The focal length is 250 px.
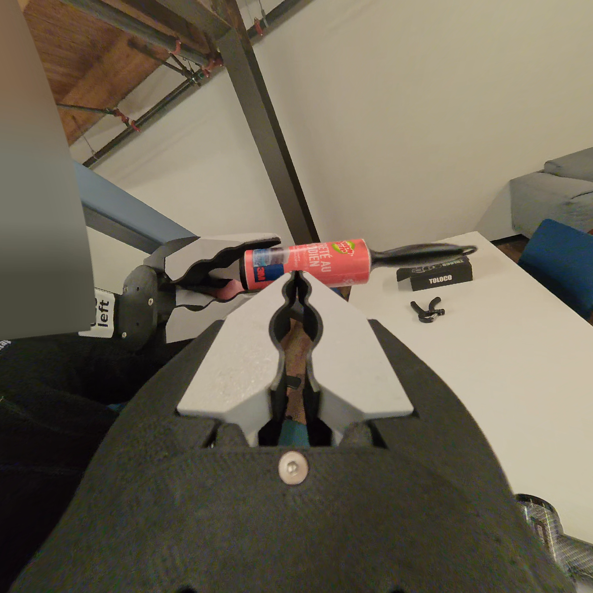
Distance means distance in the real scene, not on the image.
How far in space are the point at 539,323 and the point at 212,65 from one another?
11.097ft

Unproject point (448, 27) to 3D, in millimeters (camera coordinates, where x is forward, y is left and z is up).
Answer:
(2060, -1257, 2223)

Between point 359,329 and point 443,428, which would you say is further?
point 359,329

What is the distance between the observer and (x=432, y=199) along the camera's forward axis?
267.0cm

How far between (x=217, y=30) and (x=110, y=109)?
1.886 m

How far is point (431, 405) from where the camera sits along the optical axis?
0.065m

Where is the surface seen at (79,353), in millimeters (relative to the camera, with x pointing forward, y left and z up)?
(313, 273, -72)

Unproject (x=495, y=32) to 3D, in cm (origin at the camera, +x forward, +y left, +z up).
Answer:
(199.3, -159.4, 211.4)

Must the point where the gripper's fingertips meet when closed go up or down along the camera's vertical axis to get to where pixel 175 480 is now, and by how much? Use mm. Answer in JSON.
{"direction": "down", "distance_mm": 50}

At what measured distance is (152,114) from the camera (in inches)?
117.27

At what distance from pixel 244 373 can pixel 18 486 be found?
0.236 meters

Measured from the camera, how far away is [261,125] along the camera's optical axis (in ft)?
7.984

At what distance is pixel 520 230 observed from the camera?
238.8cm

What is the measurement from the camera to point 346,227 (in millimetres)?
3081

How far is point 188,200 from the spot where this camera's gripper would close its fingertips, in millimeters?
4003

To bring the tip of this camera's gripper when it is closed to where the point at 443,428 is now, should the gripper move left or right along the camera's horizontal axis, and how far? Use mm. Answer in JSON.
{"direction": "right", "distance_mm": 35}

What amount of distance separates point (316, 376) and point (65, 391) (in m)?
0.341

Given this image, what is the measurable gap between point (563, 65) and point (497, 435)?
120.01 inches

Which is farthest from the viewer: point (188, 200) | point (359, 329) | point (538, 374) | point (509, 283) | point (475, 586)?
point (188, 200)

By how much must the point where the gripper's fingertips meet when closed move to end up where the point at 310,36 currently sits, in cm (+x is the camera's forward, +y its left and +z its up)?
(219.2, -13.5, 243.4)

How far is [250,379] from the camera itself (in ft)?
0.235

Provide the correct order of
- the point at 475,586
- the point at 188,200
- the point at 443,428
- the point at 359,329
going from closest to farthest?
1. the point at 475,586
2. the point at 443,428
3. the point at 359,329
4. the point at 188,200

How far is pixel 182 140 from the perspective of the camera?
3.199 meters

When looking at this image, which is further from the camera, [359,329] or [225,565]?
[359,329]

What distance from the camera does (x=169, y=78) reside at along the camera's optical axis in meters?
2.902

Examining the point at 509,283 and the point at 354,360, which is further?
the point at 509,283

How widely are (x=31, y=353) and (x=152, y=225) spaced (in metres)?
0.983
